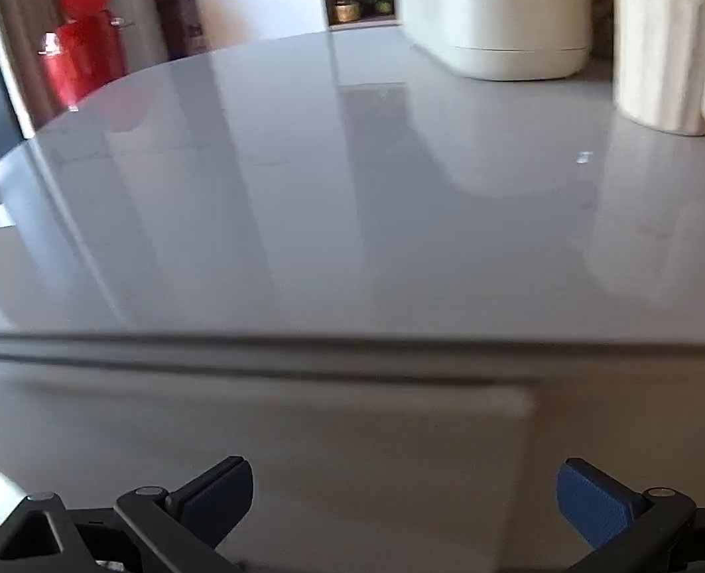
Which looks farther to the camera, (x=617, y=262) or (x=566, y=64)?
(x=566, y=64)

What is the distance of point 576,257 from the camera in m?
0.180

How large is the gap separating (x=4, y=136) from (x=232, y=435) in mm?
2041

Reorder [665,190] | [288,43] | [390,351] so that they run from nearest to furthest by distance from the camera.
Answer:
[390,351]
[665,190]
[288,43]

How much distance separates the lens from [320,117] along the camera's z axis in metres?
0.340

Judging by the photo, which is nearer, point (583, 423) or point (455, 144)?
point (583, 423)

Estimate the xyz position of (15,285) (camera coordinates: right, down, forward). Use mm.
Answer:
(-197, -7, 244)

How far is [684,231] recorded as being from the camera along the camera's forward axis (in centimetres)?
18.3

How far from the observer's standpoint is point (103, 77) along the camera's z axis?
4.677ft

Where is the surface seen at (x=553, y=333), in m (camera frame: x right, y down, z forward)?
(0.064, 0.014, 0.151)

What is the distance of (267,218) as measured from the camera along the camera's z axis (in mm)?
236

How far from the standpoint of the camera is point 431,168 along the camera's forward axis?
0.252m

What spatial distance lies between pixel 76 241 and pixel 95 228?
0.015 meters

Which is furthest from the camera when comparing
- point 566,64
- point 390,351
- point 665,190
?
point 566,64

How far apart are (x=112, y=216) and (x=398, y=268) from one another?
19.1cm

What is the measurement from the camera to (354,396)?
0.588 ft

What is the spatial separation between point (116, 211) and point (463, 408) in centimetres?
23.5

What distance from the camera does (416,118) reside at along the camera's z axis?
0.313m

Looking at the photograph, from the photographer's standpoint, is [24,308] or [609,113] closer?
[24,308]

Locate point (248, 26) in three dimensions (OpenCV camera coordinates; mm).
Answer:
(-391, -945, 1617)

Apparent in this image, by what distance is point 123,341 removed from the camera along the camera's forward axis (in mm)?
195

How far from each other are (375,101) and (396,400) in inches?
9.88

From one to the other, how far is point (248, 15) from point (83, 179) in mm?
1536
